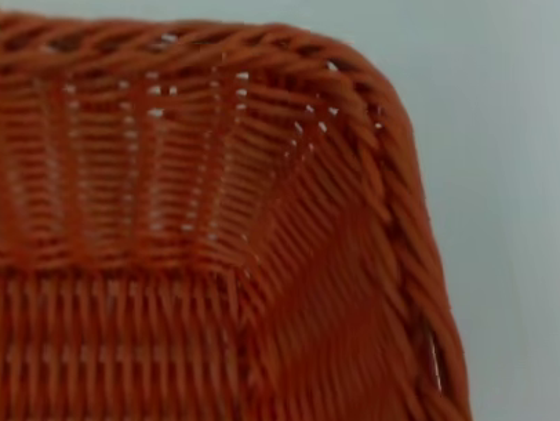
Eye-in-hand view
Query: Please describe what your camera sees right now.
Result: I see the corner of a reddish-orange woven basket with a braided rim, viewed from above. It rests on a plain, pale surface, and the picture is a little blurry.
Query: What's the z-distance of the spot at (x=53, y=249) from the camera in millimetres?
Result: roughly 288 mm
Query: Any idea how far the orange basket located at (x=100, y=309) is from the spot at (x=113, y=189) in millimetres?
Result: roughly 48 mm
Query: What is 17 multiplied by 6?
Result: 17 multiplied by 6 is 102.
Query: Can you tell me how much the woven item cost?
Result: No, I can't tell its price from what I see.
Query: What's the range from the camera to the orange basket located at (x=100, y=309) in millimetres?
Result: roughly 292 mm
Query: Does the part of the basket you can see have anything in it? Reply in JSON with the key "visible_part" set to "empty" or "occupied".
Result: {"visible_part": "empty"}
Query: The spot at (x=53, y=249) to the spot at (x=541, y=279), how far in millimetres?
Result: roughly 194 mm
